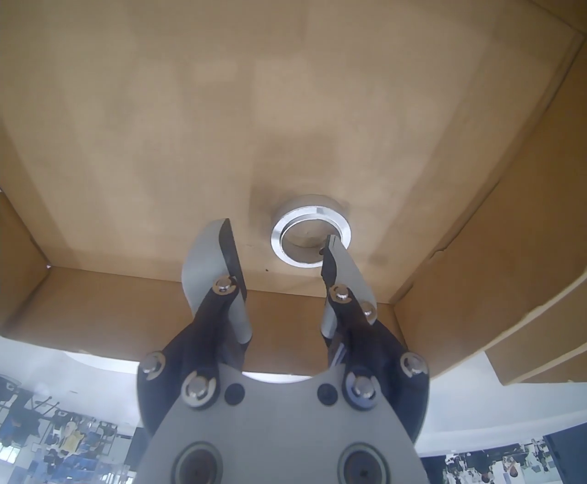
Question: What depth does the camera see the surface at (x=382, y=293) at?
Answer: About 18.7 cm

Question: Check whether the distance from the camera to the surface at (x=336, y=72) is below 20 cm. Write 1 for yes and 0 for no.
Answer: 1

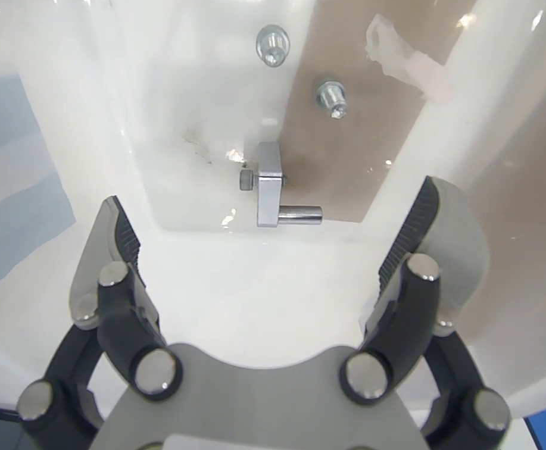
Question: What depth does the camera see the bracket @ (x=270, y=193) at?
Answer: About 13.4 cm

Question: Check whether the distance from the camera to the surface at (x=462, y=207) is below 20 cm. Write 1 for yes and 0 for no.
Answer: 1

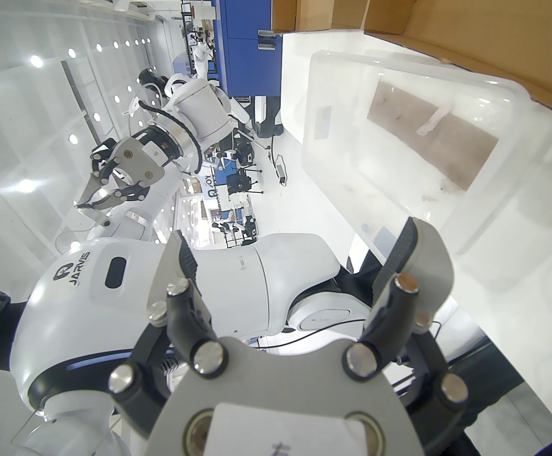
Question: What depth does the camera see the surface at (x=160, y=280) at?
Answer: About 8.7 cm

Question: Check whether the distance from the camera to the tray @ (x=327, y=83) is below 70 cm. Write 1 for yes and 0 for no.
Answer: 1

